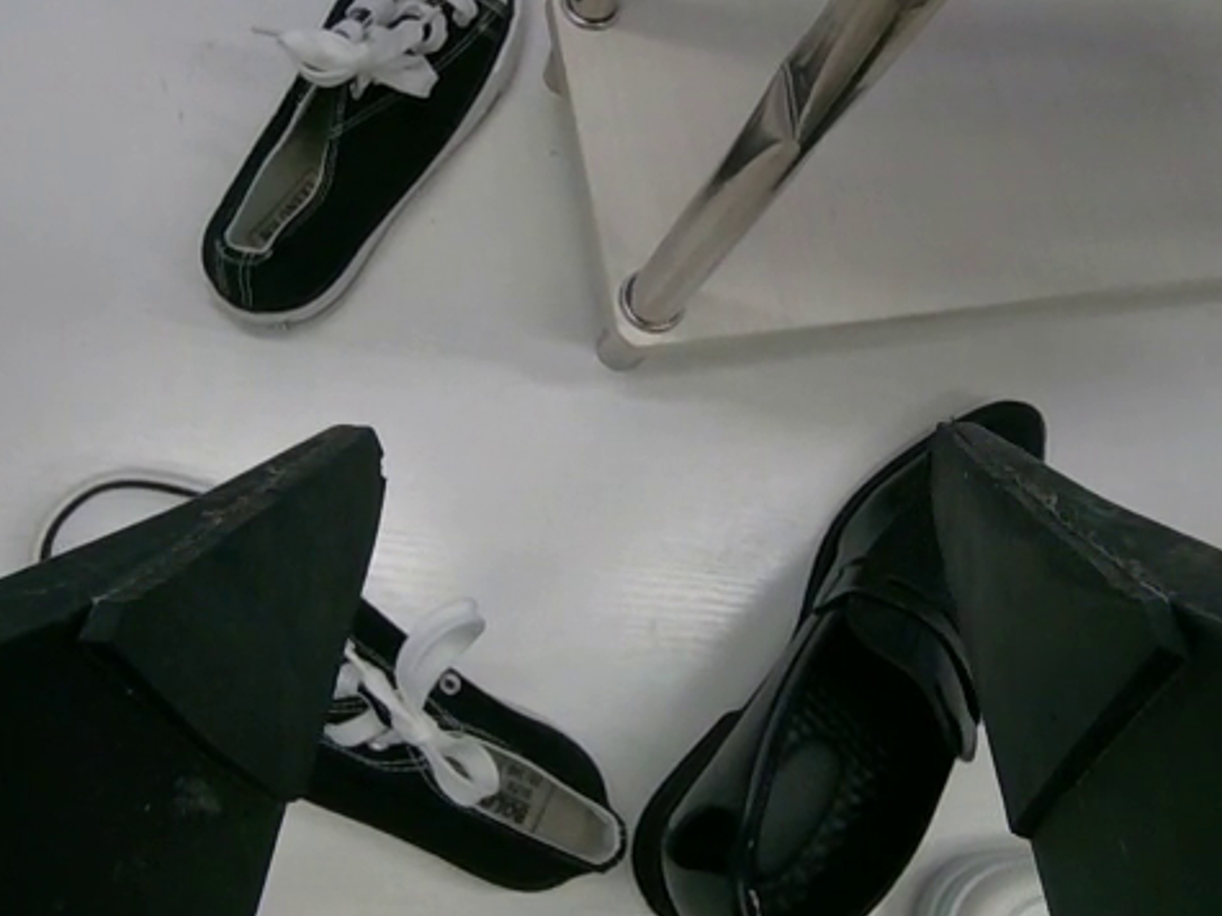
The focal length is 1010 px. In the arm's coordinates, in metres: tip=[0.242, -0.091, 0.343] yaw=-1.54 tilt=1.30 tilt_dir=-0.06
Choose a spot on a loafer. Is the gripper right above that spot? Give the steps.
Loafer: pixel (793, 819)
Where the gripper would land: (477, 619)
Error right in the picture: about 0.130 m
Error up in the picture: about -0.068 m
Picture right, in the arm's axes = (cos(yaw), sin(yaw)) = (cos(-1.54), sin(-1.54)) = (0.031, -1.000)
Picture up, in the arm's axes = (-sin(yaw), cos(yaw)) = (1.000, 0.031)
Move = error right * picture right + error up * picture up = 0.130 * (0.031, -1.000) + (-0.068) * (1.000, 0.031) = (-0.064, -0.132) m
Goal = tip + move = (0.242, -0.091) + (-0.064, -0.132) = (0.178, -0.223) m
Length of the move = sqrt((-0.064)^2 + (-0.132)^2) = 0.147 m
Lined up (within 0.02 m)? 0.147 >= 0.02, so no
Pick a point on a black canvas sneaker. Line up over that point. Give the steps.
Black canvas sneaker: pixel (410, 63)
Where the gripper would land: (477, 619)
Error right in the picture: about -0.044 m
Error up in the picture: about 0.249 m
Picture right, in the arm's axes = (cos(yaw), sin(yaw)) = (cos(-1.54), sin(-1.54)) = (0.031, -1.000)
Picture up, in the arm's axes = (-sin(yaw), cos(yaw)) = (1.000, 0.031)
Move = error right * picture right + error up * picture up = -0.044 * (0.031, -1.000) + 0.249 * (1.000, 0.031) = (0.248, 0.052) m
Goal = tip + move = (0.242, -0.091) + (0.248, 0.052) = (0.490, -0.039) m
Length of the move = sqrt(0.248^2 + 0.052^2) = 0.253 m
Already lined up (within 0.02 m)? 0.253 >= 0.02, so no
